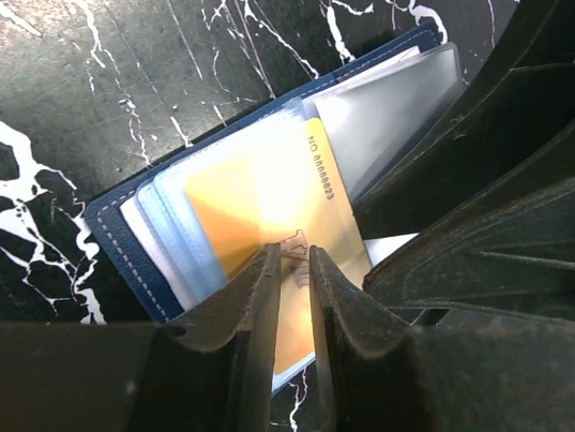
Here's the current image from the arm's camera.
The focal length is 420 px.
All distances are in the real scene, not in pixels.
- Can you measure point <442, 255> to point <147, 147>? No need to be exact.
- 10 cm.
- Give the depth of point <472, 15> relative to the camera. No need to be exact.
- 21 cm.
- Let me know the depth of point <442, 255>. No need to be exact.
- 13 cm.
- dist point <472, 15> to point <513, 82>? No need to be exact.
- 10 cm.
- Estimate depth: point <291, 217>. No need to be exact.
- 15 cm.
